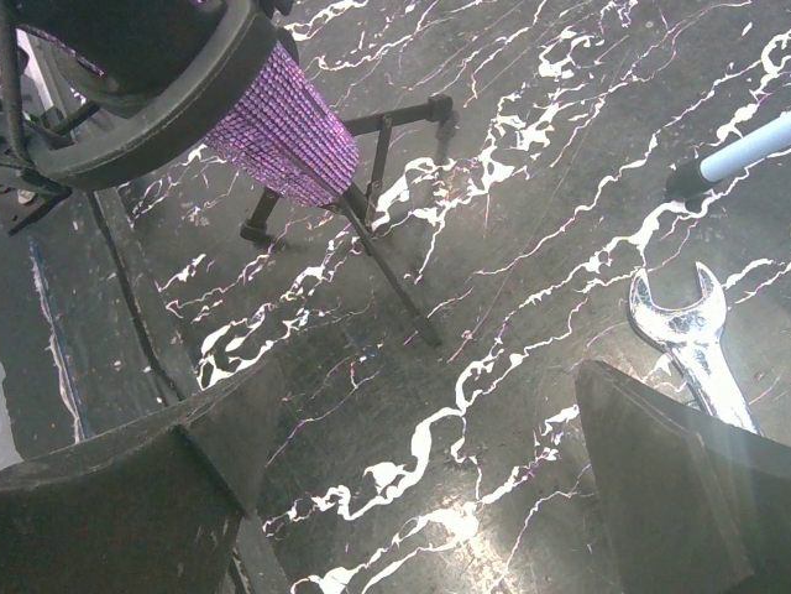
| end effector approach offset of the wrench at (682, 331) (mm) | 81 |
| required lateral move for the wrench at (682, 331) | right |
